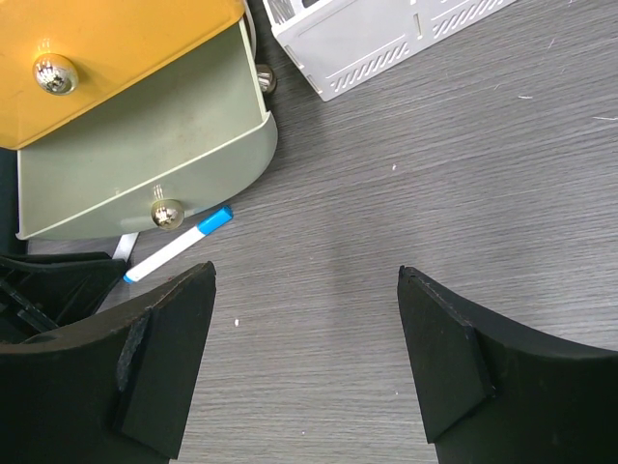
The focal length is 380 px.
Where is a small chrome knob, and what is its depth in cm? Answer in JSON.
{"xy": [56, 76], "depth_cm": 21.6}
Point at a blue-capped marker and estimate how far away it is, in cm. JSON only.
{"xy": [224, 215], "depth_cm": 31.4}
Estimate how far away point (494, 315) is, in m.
0.096
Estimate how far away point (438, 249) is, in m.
0.255
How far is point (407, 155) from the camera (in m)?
0.272
